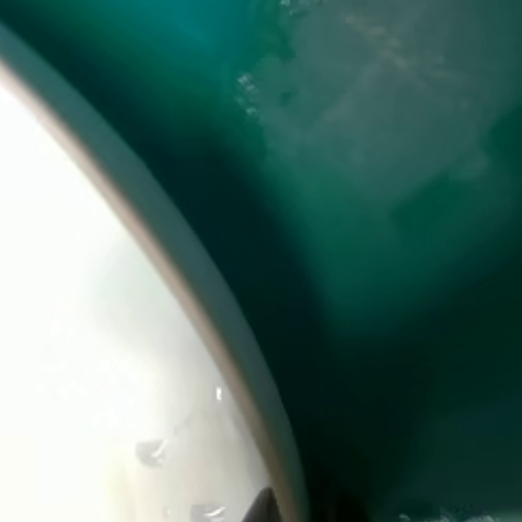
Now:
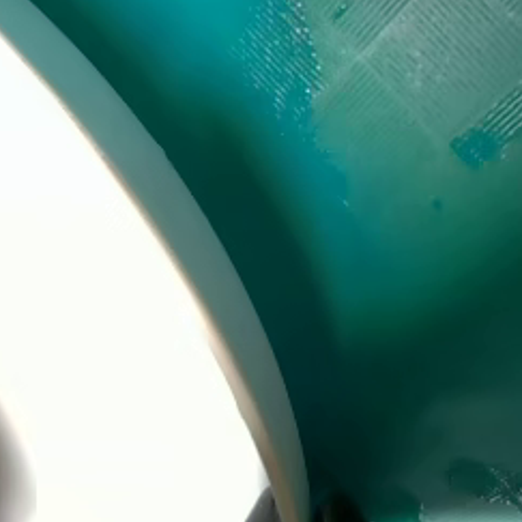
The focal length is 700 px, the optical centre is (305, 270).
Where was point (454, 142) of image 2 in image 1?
[395, 212]
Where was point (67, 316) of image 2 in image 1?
[38, 363]
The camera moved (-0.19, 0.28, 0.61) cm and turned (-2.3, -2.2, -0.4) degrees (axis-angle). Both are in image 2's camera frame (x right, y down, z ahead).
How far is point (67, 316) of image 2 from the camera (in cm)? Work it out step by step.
Match in image 1: (38, 363)
Lens distortion: small
Without the rotation = (38, 363) rotated by (2.3, 2.2, 0.4) degrees = (69, 332)
Parallax in y = 332 − 316 = 16 px
Pixels from centre = 332 − 270 = 62 px
Depth = (focal length × move down − pixels from centre × move ahead) ÷ parallax = (700 × 0.28 − 62 × 0.61) ÷ 16 = (196 − 37.82) ÷ 16 = 158.18 ÷ 16 = 9.9 cm
